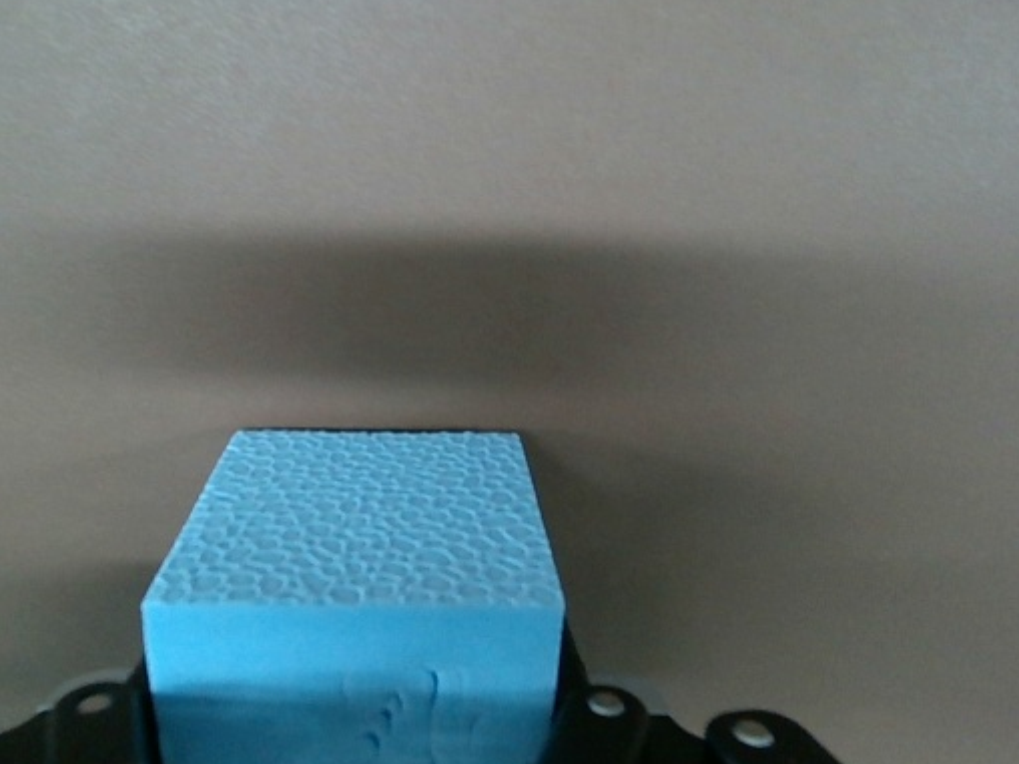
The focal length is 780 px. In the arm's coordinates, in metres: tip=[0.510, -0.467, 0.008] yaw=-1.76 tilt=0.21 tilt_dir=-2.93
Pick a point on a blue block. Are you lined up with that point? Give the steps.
Blue block: at (350, 614)
Going straight down, the gripper lands at: (371, 605)
Offset right in the picture ≈ -0.003 m
Offset up in the picture ≈ 0.038 m
Picture right, in the arm's axes = (cos(yaw), sin(yaw)) = (cos(-1.76), sin(-1.76)) = (-0.188, -0.982)
Picture up, in the arm's axes = (-sin(yaw), cos(yaw)) = (0.982, -0.188)
Move = offset right × picture right + offset up × picture up = -0.003 × (-0.188, -0.982) + 0.038 × (0.982, -0.188) = (0.038, -0.004) m
Target = tip + move = (0.510, -0.467) + (0.038, -0.004) = (0.548, -0.471) m
Distance to move = √(0.038² + (-0.004)²) = 0.038 m
Lined up (within 0.02 m)? 0.038 ≥ 0.02, so no
